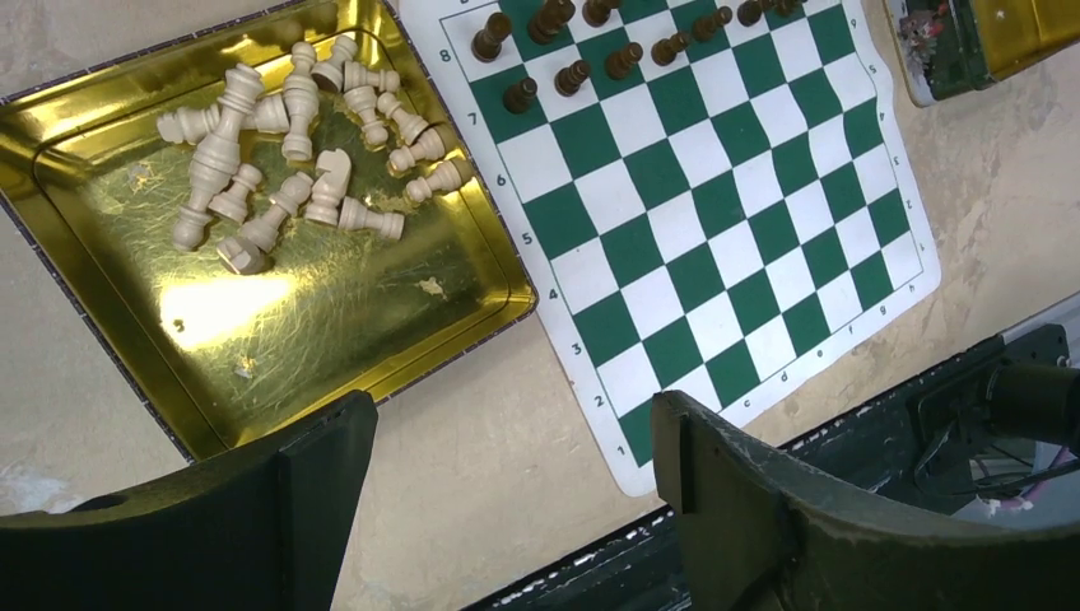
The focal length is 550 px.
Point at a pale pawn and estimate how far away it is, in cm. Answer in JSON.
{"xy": [362, 217], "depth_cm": 27.4}
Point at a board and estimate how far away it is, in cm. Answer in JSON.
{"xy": [703, 187], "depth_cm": 36.2}
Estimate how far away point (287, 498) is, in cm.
9.6
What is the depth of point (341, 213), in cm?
27.0
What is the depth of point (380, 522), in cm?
30.3
